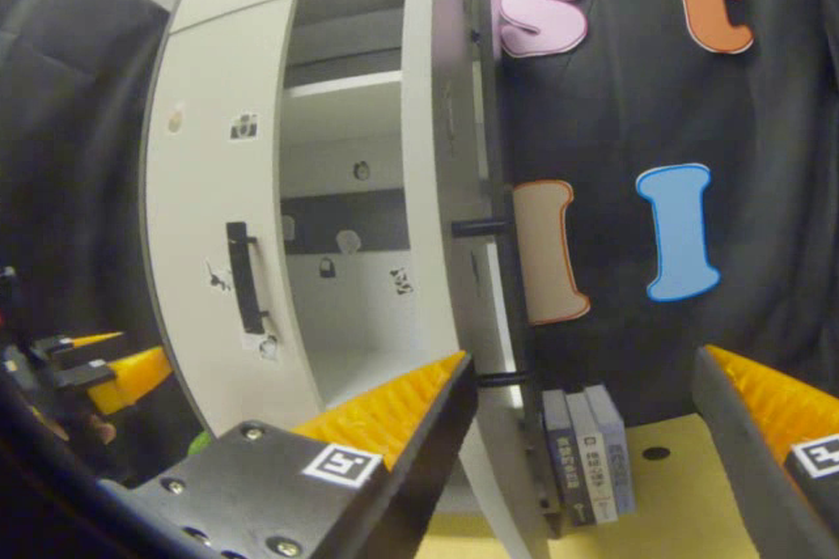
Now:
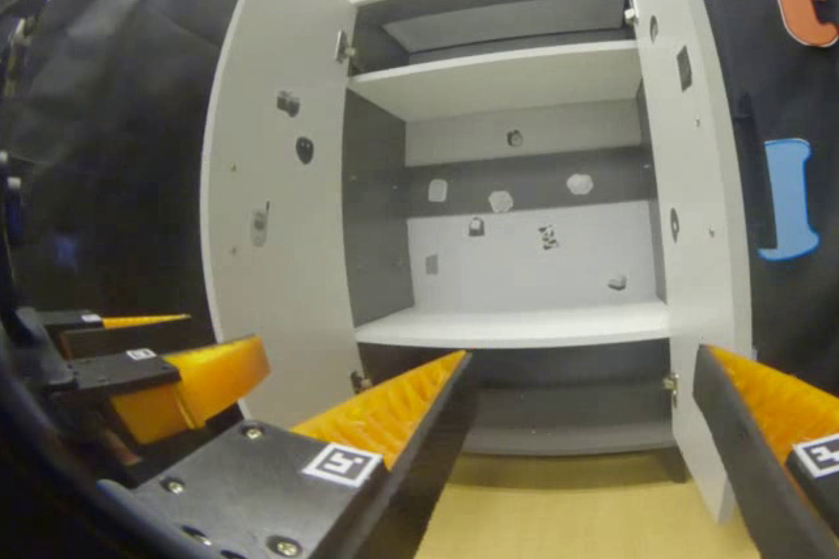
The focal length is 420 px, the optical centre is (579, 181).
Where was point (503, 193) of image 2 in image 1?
[350, 231]
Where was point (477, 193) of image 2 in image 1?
[323, 231]
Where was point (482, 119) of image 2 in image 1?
[325, 141]
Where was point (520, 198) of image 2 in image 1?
[367, 237]
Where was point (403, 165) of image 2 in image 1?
hidden
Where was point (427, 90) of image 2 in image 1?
hidden
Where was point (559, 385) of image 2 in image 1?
hidden
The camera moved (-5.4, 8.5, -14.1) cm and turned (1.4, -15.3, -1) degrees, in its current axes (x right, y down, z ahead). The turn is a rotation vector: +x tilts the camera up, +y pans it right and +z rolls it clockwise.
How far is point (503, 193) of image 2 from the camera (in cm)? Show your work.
Match in image 1: (350, 231)
Lens distortion: too large to triangulate
Depth by eye ≈ 90.1 cm
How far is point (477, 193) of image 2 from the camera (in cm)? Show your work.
Match in image 1: (323, 231)
Lens distortion: too large to triangulate
Depth by eye ≈ 90.7 cm
